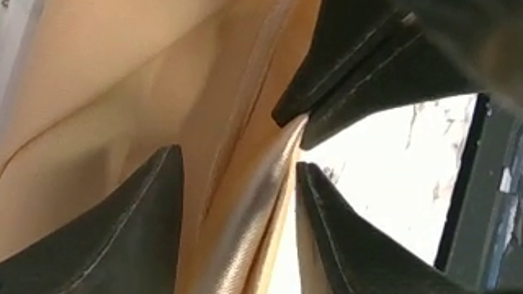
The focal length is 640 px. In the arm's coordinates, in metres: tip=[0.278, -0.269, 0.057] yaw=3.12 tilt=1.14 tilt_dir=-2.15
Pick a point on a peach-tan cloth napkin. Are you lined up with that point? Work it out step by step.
Peach-tan cloth napkin: at (175, 25)
Spot straight below the gripper: (126, 158)
Error right in the picture ~ 0.003 m
Error up in the picture ~ 0.035 m
Picture right, in the arm's axes = (cos(yaw), sin(yaw)) = (cos(3.12), sin(3.12)) = (-1.000, 0.022)
Picture up, in the arm's axes = (-sin(yaw), cos(yaw)) = (-0.022, -1.000)
Move = error right * picture right + error up * picture up = 0.003 * (-1.000, 0.022) + 0.035 * (-0.022, -1.000) = (-0.004, -0.035) m
Target = tip + move = (0.278, -0.269) + (-0.004, -0.035) = (0.274, -0.304) m
Distance to move = sqrt((-0.004)**2 + (-0.035)**2) = 0.035 m
Lined up (within 0.02 m)? 0.035 >= 0.02, so no
